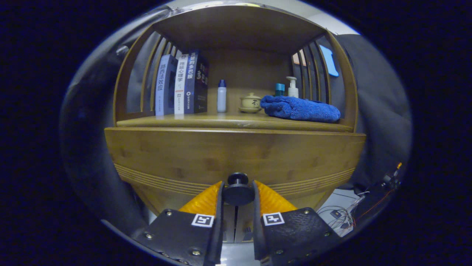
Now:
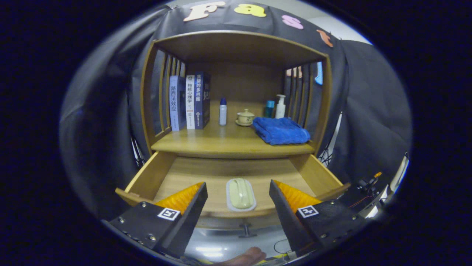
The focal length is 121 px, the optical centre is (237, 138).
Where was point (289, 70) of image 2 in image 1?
[295, 55]
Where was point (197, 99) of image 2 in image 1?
[189, 76]
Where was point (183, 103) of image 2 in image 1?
[173, 83]
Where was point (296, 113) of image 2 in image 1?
[313, 97]
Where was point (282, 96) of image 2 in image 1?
[293, 79]
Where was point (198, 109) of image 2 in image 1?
[190, 88]
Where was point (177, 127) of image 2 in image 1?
[162, 110]
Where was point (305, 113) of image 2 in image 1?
[325, 89]
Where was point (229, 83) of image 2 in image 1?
[230, 68]
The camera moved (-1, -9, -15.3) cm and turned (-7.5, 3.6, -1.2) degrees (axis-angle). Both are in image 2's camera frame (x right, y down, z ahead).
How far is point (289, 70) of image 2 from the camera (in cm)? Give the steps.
Same point in image 1: (295, 55)
Lens distortion: too large to triangulate
Depth by eye ≈ 51.6 cm
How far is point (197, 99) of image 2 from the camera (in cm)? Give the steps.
Same point in image 1: (189, 76)
Lens distortion: too large to triangulate
Depth by eye ≈ 41.6 cm
